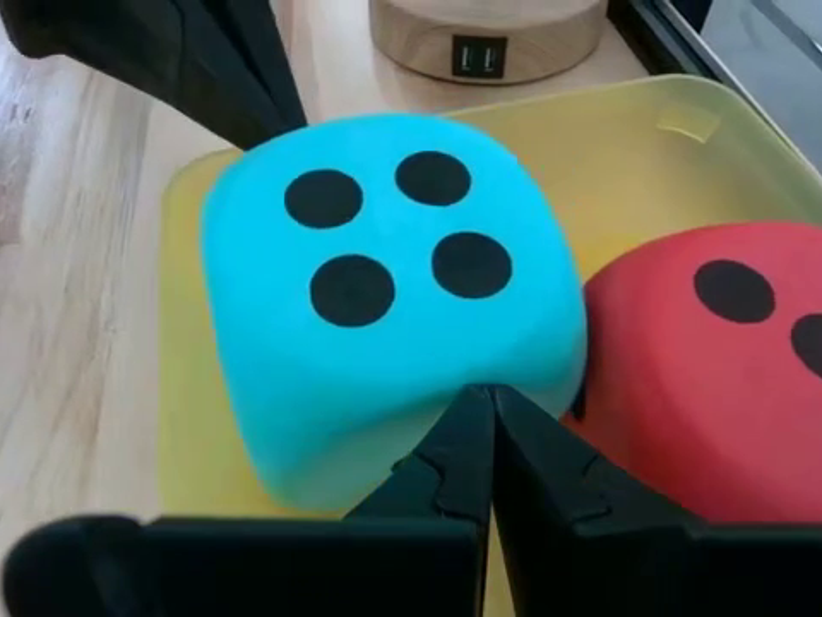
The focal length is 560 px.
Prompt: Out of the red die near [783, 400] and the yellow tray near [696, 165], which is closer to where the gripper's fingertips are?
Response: red die

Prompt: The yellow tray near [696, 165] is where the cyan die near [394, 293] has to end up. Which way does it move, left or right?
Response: right

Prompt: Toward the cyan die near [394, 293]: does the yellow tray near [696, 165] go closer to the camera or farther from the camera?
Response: closer

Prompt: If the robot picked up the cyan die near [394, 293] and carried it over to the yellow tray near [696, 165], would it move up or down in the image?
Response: up

